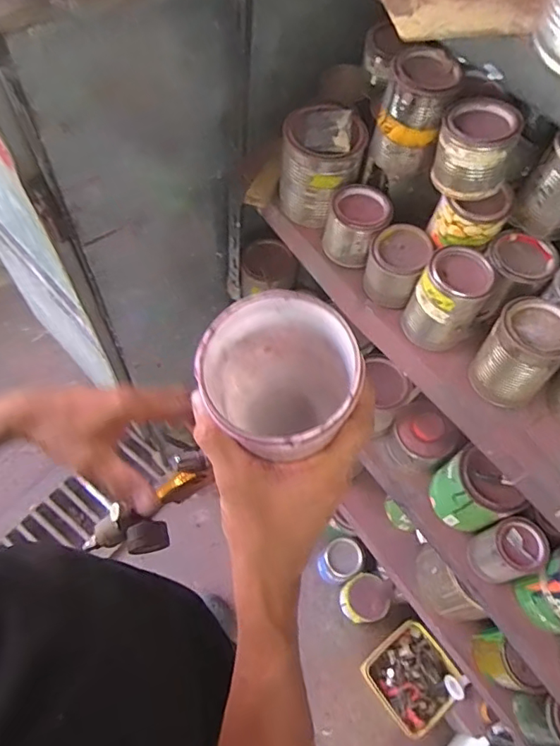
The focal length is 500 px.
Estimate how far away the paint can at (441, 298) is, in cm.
57.1
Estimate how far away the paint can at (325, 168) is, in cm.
64.1
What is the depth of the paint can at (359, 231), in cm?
63.7
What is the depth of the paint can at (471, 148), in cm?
51.6
